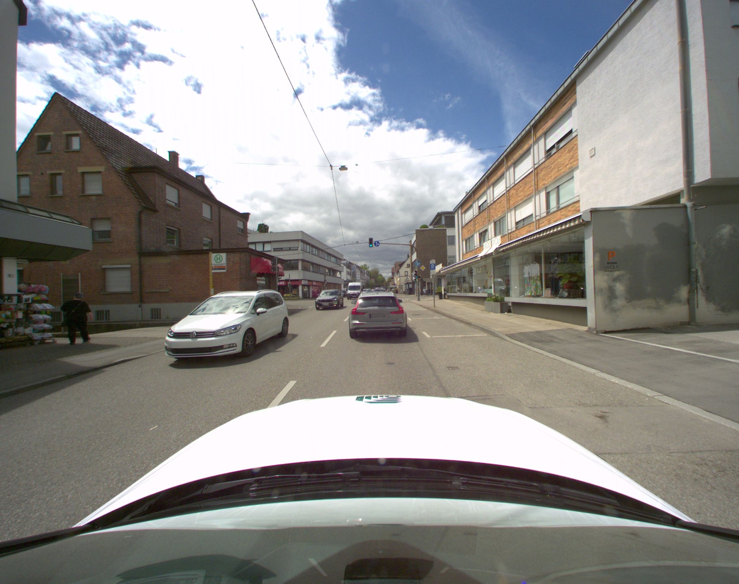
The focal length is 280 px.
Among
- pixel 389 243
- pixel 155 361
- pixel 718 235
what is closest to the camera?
pixel 155 361

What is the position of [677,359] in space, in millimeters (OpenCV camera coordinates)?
(5454, 1229, 4974)

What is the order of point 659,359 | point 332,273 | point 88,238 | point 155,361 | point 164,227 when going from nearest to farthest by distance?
point 659,359 < point 155,361 < point 88,238 < point 164,227 < point 332,273

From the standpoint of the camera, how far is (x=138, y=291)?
56.9 ft

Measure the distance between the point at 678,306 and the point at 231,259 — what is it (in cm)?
1978

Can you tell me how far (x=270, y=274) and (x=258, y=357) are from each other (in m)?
15.2

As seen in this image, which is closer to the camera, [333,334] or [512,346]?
[512,346]

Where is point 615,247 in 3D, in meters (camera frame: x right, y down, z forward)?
(6.66, -1.18, 7.65)

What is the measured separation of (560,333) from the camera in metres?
7.86

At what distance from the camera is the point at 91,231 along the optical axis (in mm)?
9326

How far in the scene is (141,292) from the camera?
56.5ft

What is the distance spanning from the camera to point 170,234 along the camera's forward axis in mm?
22266

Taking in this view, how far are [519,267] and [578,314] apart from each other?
4754 millimetres

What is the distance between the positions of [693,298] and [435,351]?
24.2 feet

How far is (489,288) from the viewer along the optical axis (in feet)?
57.9

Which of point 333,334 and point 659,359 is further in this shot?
point 333,334

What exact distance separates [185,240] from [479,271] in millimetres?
22115

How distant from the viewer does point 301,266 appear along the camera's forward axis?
168 ft

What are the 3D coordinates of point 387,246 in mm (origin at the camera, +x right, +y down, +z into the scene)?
(1341, -4522, 28862)

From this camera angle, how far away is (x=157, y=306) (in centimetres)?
1722

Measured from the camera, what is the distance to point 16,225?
7405mm

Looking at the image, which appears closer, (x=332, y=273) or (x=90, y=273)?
(x=90, y=273)

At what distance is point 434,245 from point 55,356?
43.6 metres
